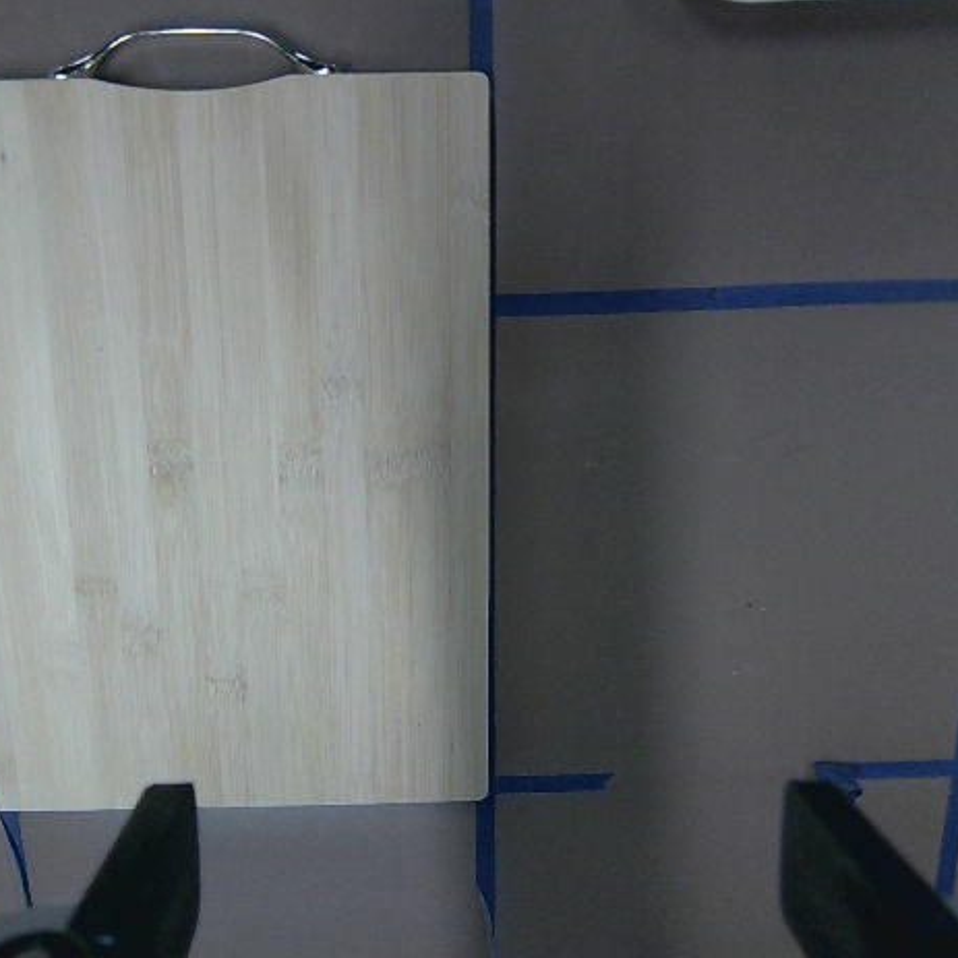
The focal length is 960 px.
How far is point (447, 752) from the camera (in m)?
0.462
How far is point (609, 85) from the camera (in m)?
0.397
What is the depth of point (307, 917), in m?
0.498
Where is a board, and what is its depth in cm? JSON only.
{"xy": [207, 421], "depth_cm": 41.8}
